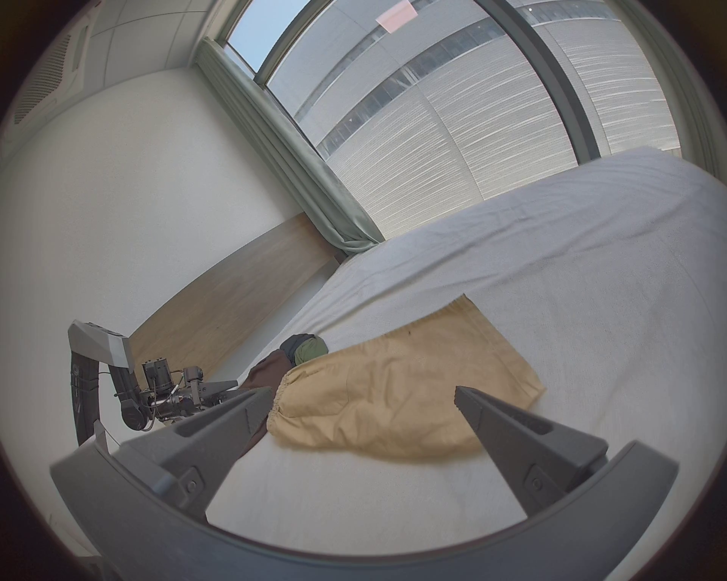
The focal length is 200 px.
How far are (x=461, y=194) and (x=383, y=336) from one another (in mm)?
1001

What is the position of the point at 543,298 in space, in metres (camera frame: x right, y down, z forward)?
(0.295, 0.011, 0.248)

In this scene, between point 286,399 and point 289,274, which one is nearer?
point 286,399

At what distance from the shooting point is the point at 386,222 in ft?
4.24

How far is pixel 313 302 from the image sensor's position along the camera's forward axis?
3.308ft

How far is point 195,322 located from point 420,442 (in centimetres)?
101.5

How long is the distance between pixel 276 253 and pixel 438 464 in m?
1.20

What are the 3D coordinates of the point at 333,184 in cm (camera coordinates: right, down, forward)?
(-18.4, -68.2, 115.7)

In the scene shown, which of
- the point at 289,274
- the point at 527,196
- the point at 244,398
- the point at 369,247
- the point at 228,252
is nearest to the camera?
the point at 244,398

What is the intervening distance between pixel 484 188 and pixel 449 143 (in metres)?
0.31

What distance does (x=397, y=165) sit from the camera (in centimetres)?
103.5

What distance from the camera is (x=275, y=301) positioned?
3.424 feet

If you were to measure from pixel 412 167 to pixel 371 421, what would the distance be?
3.978 ft

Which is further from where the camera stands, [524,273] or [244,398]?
[524,273]

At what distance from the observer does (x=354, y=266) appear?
114.4 centimetres

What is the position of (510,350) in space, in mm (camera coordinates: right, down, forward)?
(199, 80, 218)

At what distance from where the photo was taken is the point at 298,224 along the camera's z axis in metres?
1.27

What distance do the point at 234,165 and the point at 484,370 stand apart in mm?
1634

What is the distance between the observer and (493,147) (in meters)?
0.75

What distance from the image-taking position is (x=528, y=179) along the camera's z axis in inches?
29.64

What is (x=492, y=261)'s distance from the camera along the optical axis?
412 millimetres

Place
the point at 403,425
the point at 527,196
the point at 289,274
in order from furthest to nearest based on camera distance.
the point at 289,274 → the point at 527,196 → the point at 403,425

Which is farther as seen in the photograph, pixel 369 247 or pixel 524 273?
pixel 369 247
